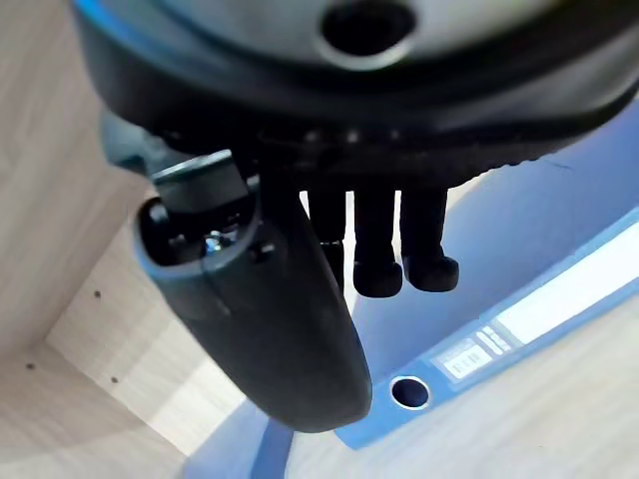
Query: what's the real distance the point at 435,417 to the point at 378,384
Use centimetres.
Result: 3.9 cm
Query: Report the depth value at the point at 477,149. Use centimetres.
Result: 5.6 cm
Query: Measure the point at 143,73 to the point at 341,344, straight line. Use centimetres.
Result: 6.2 cm
Query: How far is it from the point at 478,386 over to the point at 477,149, in centimetres?
Result: 17.4 cm
Query: What's the camera's distance to the point at 478,386, in centimetres?
Result: 18.2 cm
Query: Report the depth difference of the point at 409,370 with respect to the point at 341,344. Use centimetres.
Result: 12.4 cm
Query: Is the point at 143,73 at a shallower depth than the point at 378,384?
Result: yes
Query: Need depth of the point at 435,417 from the camera. Use centimetres.
Result: 19.1 cm
